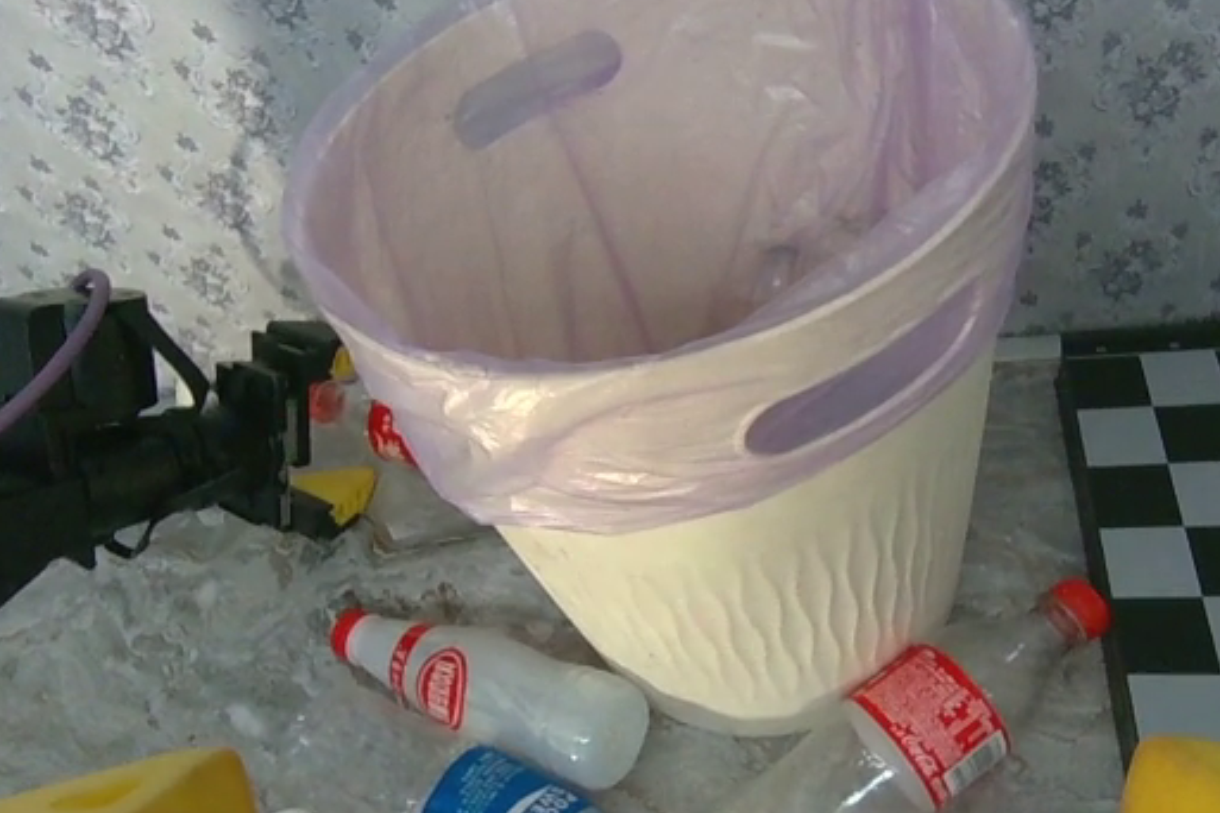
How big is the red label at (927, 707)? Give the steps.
Physical span ~ 6.1 cm
Endpoints: (893, 663), (980, 776)
Span in pixels = sqrt((980 - 893)**2 + (776 - 663)**2) = 143 px
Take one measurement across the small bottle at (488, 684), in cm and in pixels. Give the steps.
Physical span ~ 5.2 cm
Endpoints: (467, 735), (508, 639)
Span in pixels = sqrt((508 - 467)**2 + (735 - 639)**2) = 104 px
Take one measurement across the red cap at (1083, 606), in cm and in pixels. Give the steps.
Physical span ~ 3.0 cm
Endpoints: (1061, 582), (1107, 631)
Span in pixels = sqrt((1107 - 1061)**2 + (631 - 582)**2) = 67 px
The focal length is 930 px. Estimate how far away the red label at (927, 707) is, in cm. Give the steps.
Distance from the camera = focal length * physical span / span in pixels = 930 * 6.1 / 143 = 39.7 cm
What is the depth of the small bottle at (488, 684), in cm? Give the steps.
Distance from the camera = focal length * physical span / span in pixels = 930 * 5.2 / 104 = 46.5 cm
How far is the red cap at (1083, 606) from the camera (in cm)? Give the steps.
Distance from the camera = focal length * physical span / span in pixels = 930 * 3.0 / 67 = 41.6 cm
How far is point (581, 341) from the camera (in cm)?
51.7
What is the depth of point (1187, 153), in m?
0.520
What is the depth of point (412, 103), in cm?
39.3
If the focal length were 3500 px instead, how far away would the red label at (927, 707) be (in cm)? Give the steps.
Distance from the camera = focal length * physical span / span in pixels = 3500 * 6.1 / 143 = 149.3 cm
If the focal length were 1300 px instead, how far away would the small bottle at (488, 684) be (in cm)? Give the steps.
Distance from the camera = focal length * physical span / span in pixels = 1300 * 5.2 / 104 = 65.0 cm
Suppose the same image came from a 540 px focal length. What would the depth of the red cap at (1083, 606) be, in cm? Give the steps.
Distance from the camera = focal length * physical span / span in pixels = 540 * 3.0 / 67 = 24.2 cm
